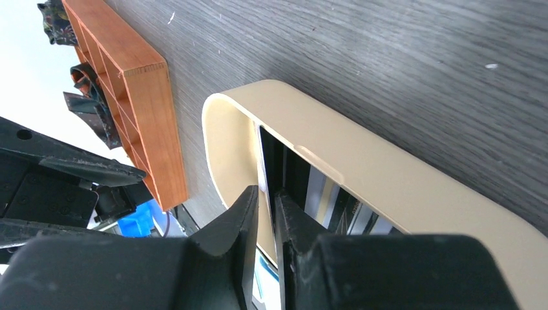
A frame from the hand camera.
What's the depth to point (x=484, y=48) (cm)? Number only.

8.7

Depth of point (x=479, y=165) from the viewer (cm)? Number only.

10.2

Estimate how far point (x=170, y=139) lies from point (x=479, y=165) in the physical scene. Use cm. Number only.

35.3

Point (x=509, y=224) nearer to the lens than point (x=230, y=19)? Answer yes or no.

yes

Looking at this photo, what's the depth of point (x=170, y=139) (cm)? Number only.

38.1

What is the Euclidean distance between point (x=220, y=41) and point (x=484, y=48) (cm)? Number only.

16.8

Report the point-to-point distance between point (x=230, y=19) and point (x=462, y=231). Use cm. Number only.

17.6

